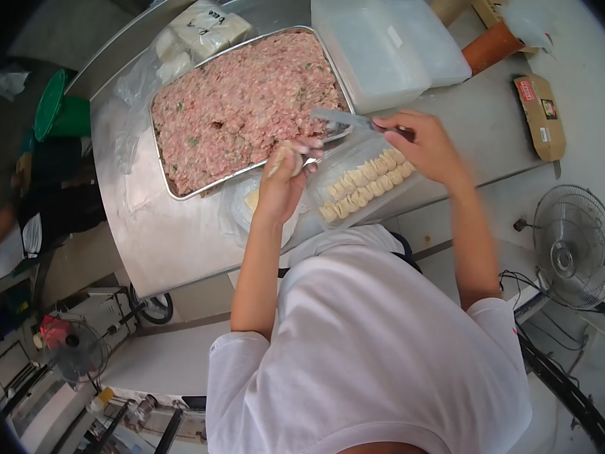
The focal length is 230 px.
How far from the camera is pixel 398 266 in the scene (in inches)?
14.14

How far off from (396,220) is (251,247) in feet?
4.05

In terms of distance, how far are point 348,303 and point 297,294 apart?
0.11 m

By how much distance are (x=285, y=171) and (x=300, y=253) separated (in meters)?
0.24

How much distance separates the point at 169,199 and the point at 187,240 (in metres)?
0.13

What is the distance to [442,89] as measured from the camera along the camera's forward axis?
0.48 m

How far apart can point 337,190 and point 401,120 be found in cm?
27.8

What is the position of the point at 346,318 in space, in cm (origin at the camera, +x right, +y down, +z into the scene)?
(5.6, 11.6, 27.8)

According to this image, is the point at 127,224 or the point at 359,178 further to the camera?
the point at 127,224

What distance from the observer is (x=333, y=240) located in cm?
49.5

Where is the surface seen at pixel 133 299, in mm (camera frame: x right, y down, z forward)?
(-1491, 605, 1562)

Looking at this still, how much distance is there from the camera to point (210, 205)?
58.9 cm

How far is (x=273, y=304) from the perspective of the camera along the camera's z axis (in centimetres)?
40.6

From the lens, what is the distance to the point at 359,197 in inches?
21.19

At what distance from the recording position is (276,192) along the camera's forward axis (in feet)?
1.10

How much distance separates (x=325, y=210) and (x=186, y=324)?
62.09 inches

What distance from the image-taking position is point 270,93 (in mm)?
437

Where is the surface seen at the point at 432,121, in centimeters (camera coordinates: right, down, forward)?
(16.8, -14.1, 24.7)

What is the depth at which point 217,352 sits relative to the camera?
33.3 centimetres
